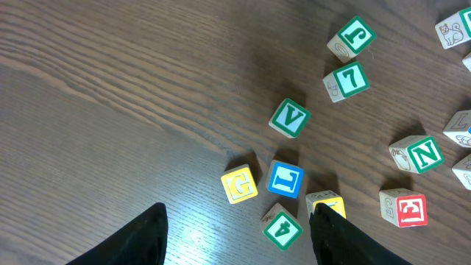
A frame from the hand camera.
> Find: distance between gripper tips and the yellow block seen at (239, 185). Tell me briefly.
About 14.5 cm from the yellow block seen at (239, 185).
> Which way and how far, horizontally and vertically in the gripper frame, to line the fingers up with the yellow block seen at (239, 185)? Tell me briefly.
Move 0.3 cm to the right and 8.0 cm down.
